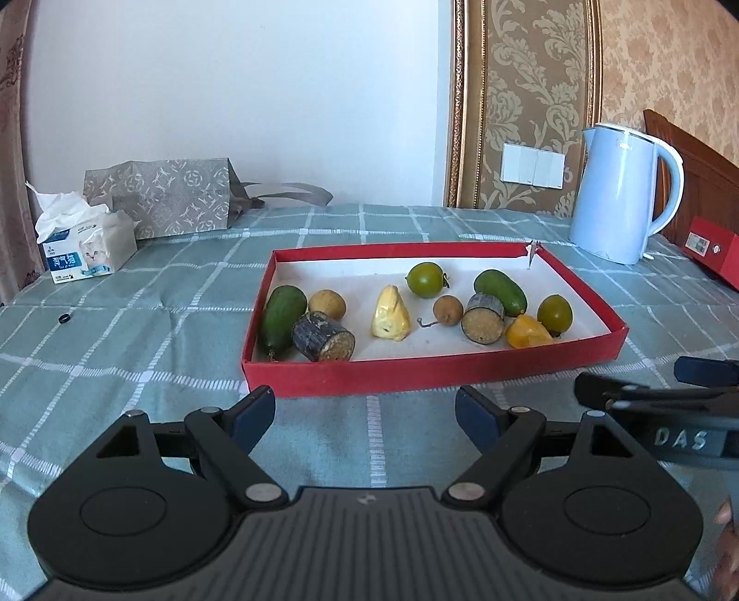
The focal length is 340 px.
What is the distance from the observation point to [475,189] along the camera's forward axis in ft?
2.364

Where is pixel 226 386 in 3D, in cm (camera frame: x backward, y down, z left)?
(-23.5, 5.8, 10.2)

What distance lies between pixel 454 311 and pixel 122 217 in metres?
0.485

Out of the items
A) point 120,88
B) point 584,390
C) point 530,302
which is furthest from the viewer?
point 120,88

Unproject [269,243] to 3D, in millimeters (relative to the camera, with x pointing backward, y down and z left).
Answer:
(-478, -92, 139)

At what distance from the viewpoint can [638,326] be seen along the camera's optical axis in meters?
0.309

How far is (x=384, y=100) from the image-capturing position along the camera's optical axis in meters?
0.701

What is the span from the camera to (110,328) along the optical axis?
0.940ft

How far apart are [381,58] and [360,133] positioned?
197mm

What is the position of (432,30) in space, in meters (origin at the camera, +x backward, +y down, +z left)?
(-0.612, -0.654, -0.156)

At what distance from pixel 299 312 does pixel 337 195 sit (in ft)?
1.975

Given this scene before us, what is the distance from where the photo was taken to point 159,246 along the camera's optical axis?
48.3 cm

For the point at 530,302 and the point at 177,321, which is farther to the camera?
the point at 530,302

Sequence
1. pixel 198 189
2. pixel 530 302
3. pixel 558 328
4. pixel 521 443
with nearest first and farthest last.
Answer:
1. pixel 521 443
2. pixel 558 328
3. pixel 530 302
4. pixel 198 189

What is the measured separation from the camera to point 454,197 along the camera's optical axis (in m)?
0.727

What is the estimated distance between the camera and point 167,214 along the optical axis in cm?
48.3

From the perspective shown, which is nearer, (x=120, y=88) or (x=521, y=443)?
(x=521, y=443)

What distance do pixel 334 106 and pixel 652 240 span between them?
0.835m

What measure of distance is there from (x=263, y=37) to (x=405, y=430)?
2.785ft

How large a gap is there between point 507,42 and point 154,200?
789 millimetres

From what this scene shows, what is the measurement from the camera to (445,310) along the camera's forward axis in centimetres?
29.4

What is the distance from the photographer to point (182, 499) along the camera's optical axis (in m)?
0.052

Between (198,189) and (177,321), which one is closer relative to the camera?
(177,321)
